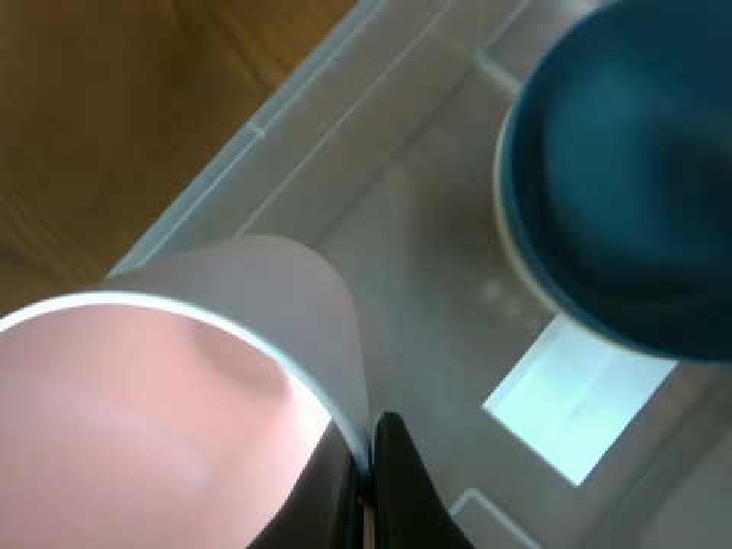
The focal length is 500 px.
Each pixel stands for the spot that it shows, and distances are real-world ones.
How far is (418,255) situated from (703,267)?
0.503 feet

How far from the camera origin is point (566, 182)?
278 millimetres

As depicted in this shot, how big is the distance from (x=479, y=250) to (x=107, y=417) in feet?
0.759

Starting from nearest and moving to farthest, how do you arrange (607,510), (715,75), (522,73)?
(715,75) < (607,510) < (522,73)

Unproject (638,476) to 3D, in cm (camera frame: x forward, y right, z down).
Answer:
(28.8, 15.9, 11.8)

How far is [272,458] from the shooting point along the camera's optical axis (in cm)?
14.8

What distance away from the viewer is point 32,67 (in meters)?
0.337

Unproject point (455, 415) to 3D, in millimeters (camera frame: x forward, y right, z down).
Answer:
(297, 54, 85)

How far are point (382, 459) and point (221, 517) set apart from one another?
7.8 cm

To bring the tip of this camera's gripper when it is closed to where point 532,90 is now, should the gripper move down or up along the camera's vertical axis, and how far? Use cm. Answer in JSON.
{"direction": "up", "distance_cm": 11.9}

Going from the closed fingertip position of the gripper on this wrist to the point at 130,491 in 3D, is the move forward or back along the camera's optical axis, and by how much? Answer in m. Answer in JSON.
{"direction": "forward", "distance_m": 0.031}

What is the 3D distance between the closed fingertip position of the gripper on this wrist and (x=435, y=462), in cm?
21.9

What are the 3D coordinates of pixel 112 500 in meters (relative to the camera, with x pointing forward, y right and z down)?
(0.121, -0.063, 0.056)

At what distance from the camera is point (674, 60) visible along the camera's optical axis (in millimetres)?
248

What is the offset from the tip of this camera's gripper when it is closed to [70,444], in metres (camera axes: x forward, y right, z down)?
(0.023, -0.070, 0.007)

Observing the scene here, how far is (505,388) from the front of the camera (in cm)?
29.7

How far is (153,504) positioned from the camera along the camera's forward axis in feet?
0.419

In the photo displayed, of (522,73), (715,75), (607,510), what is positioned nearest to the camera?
(715,75)

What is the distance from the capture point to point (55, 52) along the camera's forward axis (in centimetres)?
33.7

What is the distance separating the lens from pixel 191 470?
0.139 meters

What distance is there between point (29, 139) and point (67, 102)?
0.118 feet

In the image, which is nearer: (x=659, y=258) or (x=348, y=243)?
(x=659, y=258)

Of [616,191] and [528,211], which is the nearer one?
[528,211]

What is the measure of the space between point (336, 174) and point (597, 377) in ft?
0.661

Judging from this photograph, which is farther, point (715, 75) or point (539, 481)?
point (539, 481)

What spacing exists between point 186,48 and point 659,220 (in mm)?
315

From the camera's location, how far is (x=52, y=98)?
0.334 m
